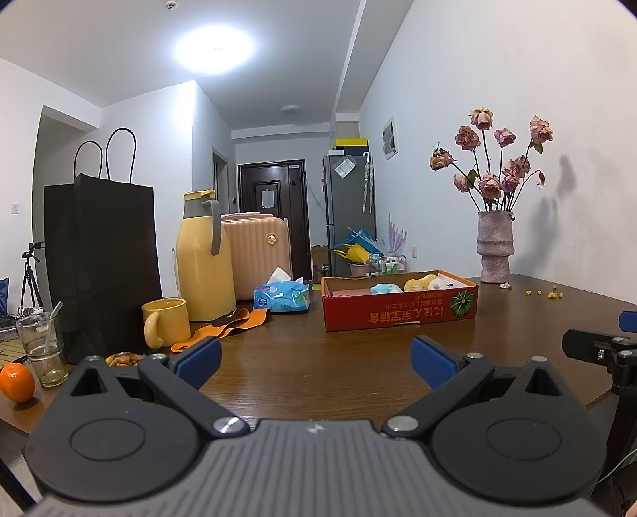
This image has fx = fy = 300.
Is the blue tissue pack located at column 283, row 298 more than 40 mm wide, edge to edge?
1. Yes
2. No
1.
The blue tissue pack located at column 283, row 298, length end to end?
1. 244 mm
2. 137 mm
2.
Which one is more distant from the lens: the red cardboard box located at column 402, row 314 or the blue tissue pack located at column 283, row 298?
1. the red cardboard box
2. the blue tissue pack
2.
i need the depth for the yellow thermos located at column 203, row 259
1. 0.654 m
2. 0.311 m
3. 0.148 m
1.
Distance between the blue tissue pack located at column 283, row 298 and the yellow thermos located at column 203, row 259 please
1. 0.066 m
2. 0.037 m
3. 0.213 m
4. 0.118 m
3.
